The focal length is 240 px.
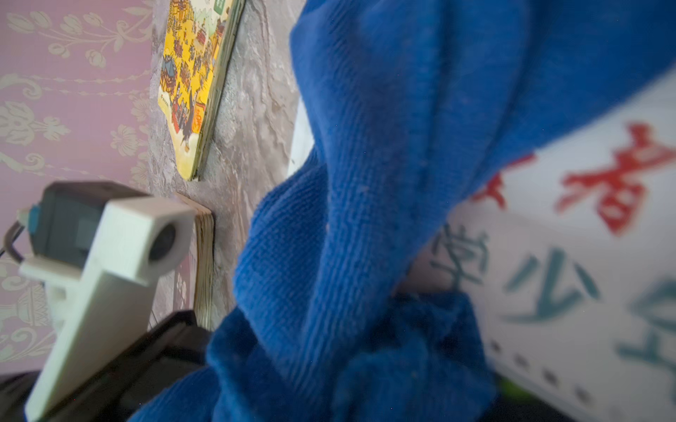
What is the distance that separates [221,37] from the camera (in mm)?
186

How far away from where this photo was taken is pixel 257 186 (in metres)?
0.17

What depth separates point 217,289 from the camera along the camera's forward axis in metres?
0.21

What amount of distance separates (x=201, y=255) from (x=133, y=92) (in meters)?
0.43

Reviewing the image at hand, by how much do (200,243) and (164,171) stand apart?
19.4cm

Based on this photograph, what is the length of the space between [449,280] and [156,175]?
45.0 centimetres

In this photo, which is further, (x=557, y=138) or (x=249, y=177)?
(x=249, y=177)

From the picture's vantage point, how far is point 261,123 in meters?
0.16

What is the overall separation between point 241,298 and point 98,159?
573 millimetres

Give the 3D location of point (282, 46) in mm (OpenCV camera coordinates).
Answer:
(-34, -94, 149)

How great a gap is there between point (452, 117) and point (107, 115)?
0.61 metres

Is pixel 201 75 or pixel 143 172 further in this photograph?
pixel 143 172

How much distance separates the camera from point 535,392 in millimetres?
64

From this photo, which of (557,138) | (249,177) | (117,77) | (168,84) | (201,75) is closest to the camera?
(557,138)

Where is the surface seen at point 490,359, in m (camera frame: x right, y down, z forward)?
(0.046, 0.042, 0.071)

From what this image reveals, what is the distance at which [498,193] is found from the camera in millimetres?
68

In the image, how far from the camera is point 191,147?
0.764ft

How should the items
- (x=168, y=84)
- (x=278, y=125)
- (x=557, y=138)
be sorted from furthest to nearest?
(x=168, y=84), (x=278, y=125), (x=557, y=138)

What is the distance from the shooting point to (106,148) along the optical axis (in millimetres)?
444

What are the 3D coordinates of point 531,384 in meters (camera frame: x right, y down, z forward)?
(0.053, 0.045, 0.065)

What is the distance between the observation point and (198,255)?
214 mm

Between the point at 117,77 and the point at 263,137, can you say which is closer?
the point at 263,137

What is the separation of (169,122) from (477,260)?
1.151 feet
